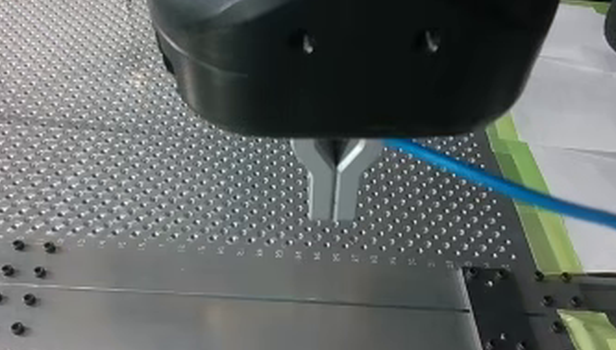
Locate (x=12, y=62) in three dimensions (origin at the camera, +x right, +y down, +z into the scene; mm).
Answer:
(-404, -154, 760)

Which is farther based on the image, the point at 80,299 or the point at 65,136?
the point at 65,136

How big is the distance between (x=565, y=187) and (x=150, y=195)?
495 mm

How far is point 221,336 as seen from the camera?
0.506 m

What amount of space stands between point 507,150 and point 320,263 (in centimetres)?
31.8

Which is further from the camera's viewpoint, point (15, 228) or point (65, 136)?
point (65, 136)

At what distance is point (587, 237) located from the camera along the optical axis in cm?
64.4

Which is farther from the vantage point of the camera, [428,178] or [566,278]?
[428,178]

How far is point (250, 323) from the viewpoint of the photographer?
1.700 feet

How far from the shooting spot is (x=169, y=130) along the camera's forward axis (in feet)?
2.282

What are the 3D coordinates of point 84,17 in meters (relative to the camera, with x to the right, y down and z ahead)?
(-0.345, -0.243, 0.862)

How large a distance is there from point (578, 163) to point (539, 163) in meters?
0.054

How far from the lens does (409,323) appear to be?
1.765 feet

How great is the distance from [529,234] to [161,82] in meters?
0.503

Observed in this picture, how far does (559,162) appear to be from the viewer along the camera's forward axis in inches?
28.89

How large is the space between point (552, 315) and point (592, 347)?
4.4 cm

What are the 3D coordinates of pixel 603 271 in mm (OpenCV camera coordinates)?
(316, 103, 612)

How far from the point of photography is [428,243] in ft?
2.008

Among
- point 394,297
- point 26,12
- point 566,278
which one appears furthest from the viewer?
point 26,12

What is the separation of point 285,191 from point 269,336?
0.184 meters

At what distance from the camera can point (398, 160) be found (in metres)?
0.704

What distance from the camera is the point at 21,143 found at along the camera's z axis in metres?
0.651

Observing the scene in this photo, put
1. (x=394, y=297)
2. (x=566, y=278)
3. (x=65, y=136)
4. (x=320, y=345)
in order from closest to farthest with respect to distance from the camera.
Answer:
(x=320, y=345) → (x=394, y=297) → (x=566, y=278) → (x=65, y=136)
